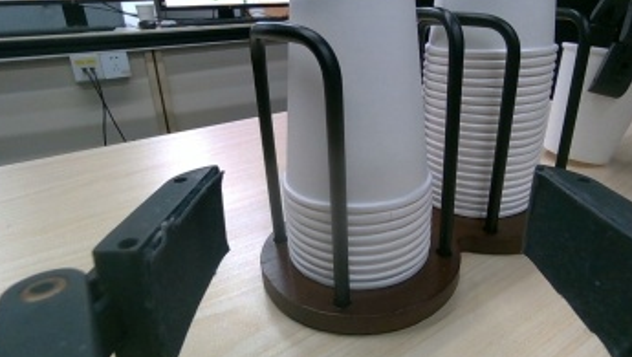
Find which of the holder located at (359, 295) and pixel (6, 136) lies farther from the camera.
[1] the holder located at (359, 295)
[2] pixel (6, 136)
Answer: [2]
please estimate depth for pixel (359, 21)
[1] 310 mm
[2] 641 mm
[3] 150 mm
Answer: [3]
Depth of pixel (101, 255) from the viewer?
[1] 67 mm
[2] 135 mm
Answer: [1]
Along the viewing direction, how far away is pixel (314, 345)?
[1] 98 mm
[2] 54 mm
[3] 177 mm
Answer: [3]
